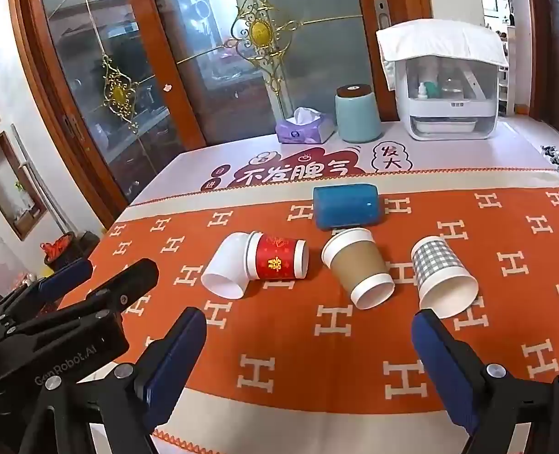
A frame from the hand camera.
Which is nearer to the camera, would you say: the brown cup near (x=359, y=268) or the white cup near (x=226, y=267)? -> That's the brown cup.
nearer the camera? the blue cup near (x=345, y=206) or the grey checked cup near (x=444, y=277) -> Going with the grey checked cup.
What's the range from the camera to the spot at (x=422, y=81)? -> The camera is 52.0 cm from the spot at (x=422, y=81).
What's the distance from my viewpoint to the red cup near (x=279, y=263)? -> Roughly 37.0 cm.
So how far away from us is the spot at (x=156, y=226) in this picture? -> About 63.3 cm from the camera.
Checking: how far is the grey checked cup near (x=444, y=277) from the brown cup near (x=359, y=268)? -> Looks like 9.9 cm.
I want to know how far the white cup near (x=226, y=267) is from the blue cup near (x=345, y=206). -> I'd say 20.2 cm.
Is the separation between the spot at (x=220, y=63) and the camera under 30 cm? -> no
